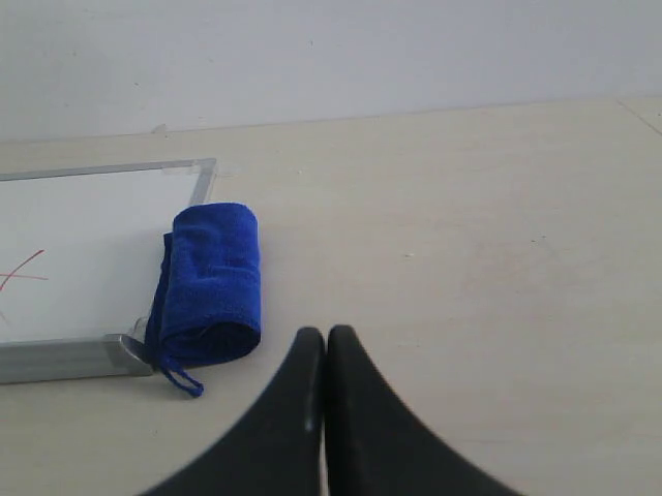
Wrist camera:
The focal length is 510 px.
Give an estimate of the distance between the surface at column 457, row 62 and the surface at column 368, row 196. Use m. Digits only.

0.241

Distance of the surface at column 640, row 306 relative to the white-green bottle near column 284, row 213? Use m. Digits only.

Not visible.

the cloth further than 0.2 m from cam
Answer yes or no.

Yes.

